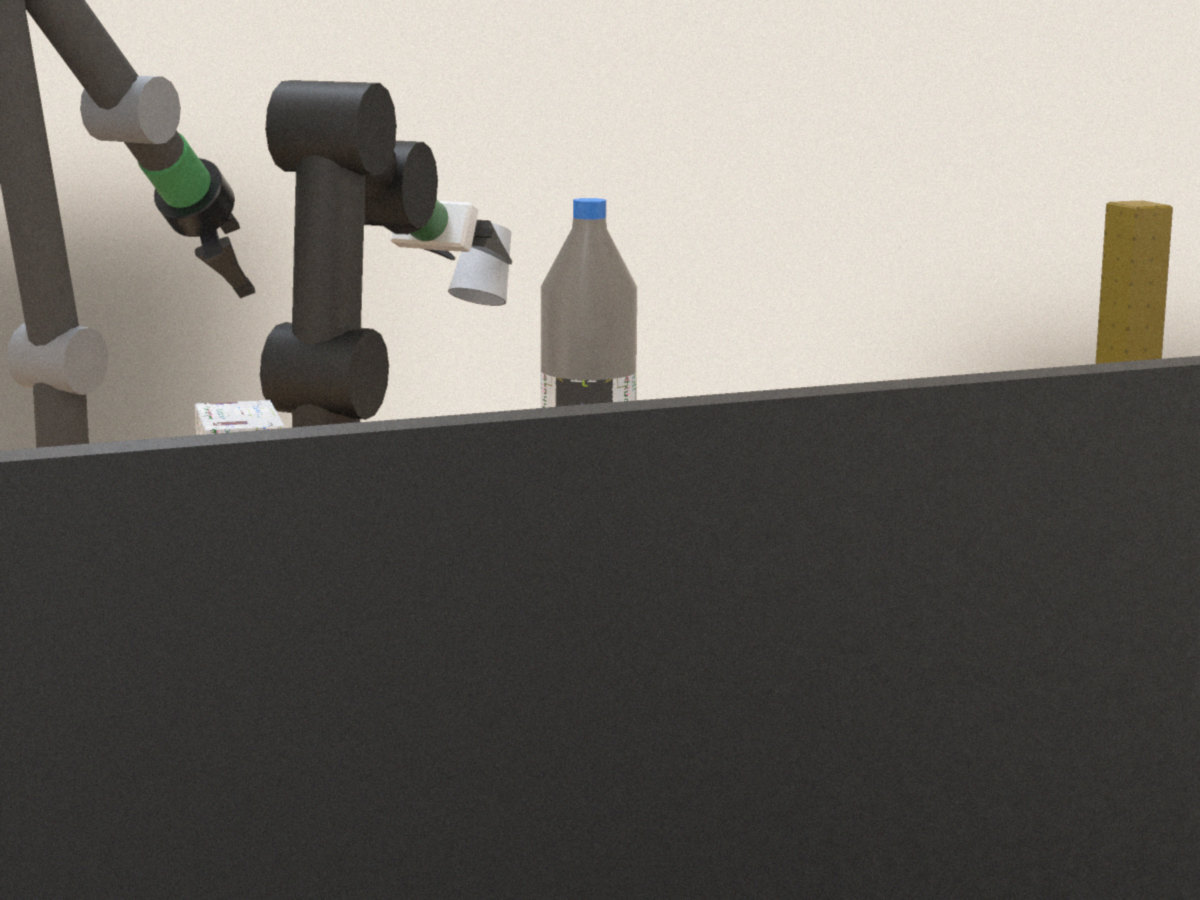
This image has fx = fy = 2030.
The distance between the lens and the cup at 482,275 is 2.43 m.
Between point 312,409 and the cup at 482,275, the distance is 0.42 m.
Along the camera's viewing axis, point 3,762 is 0.85 m out.
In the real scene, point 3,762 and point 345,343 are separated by 1.23 m, point to point.
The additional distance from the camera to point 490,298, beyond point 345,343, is 0.44 m.
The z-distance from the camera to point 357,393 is 2.06 m.
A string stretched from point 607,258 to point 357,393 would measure 0.37 m.
